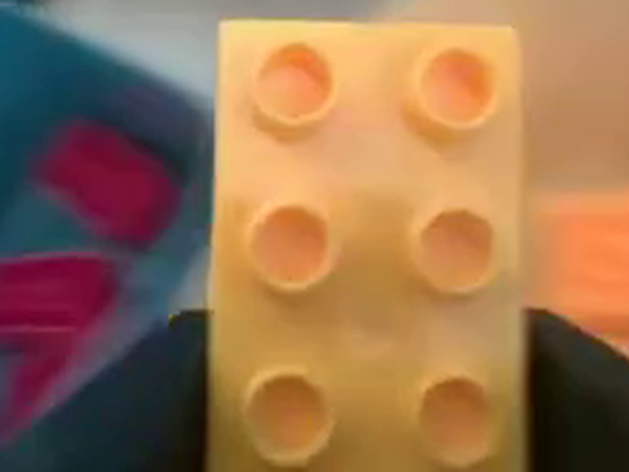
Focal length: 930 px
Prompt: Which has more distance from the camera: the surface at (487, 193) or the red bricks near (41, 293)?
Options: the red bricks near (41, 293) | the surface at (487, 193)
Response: the red bricks near (41, 293)

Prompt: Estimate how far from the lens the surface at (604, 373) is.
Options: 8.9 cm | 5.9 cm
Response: 8.9 cm

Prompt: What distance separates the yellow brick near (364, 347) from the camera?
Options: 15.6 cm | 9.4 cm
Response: 9.4 cm

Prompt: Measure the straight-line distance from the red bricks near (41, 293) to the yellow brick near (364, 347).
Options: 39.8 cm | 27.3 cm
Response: 27.3 cm

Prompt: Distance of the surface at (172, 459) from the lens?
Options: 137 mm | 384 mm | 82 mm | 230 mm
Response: 82 mm

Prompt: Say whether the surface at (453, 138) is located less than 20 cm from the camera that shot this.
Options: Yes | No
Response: Yes

